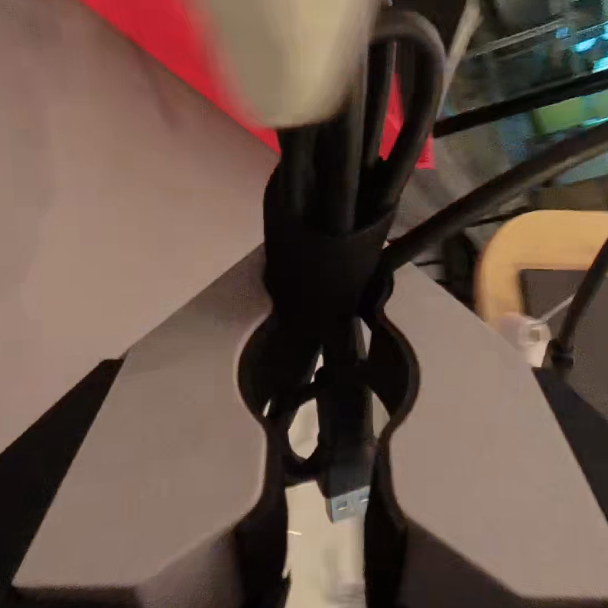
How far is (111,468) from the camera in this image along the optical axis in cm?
7.8

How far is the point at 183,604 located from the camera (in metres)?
0.067

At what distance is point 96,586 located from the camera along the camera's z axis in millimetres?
64

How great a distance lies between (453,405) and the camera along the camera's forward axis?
8.6 cm

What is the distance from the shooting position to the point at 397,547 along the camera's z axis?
7.1 centimetres
